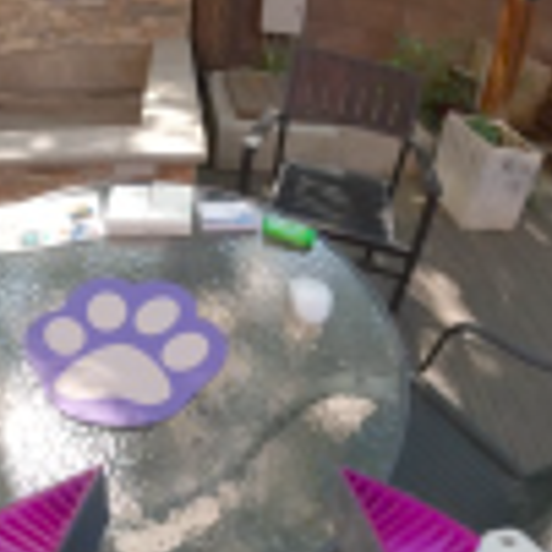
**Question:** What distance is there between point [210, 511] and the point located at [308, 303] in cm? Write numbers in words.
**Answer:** Thirty-three centimetres

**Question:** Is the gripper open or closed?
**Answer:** It is open.

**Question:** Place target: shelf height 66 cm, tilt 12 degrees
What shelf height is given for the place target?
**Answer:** 66 cm

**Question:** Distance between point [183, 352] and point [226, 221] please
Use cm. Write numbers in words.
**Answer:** Thirty centimetres

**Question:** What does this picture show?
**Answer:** An outdoor patio with a round glass table holding a purple paw-shaped mat and a few small items, with dark chairs around it and a planter nearby.

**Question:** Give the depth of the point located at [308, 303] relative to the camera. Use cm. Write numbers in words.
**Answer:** Sixty-nine centimetres

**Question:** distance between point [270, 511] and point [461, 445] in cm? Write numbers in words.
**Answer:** Sixty-six centimetres

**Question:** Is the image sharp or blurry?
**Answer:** The image is blurry and low in detail.

